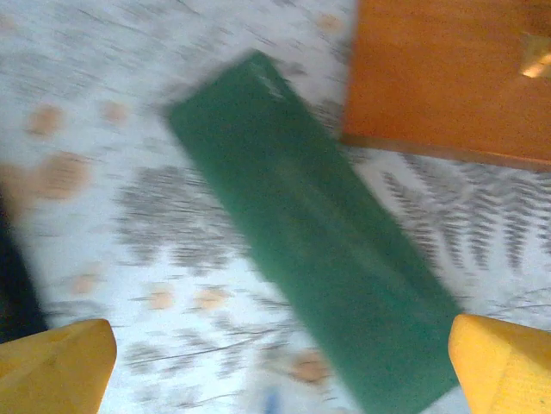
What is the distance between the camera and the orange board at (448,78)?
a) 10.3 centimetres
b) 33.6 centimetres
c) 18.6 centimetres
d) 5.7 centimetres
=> c
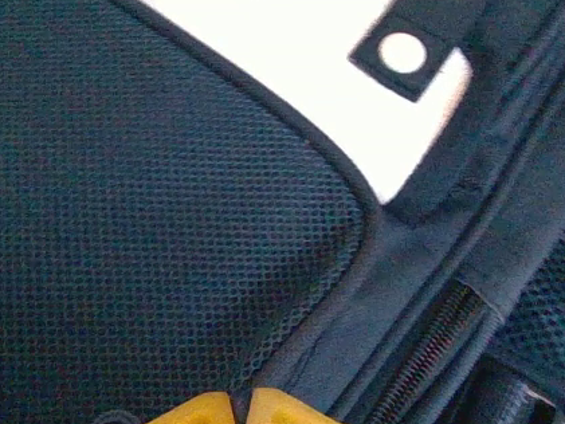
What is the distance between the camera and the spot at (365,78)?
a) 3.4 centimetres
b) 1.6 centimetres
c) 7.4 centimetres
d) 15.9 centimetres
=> d
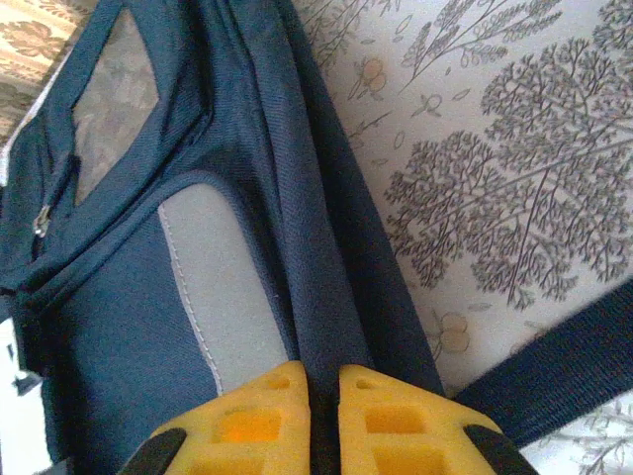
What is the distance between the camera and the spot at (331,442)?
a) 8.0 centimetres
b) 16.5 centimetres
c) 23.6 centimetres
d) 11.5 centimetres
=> a
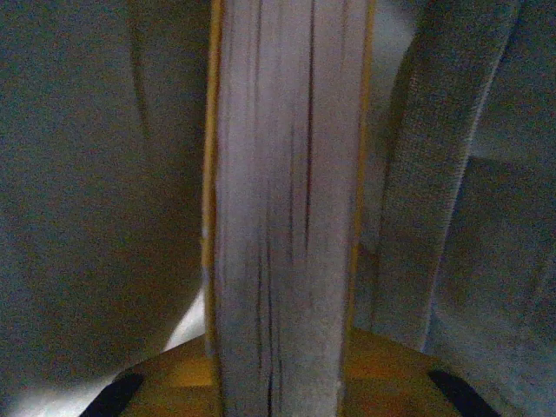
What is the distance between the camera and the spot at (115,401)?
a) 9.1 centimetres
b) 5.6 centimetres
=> b
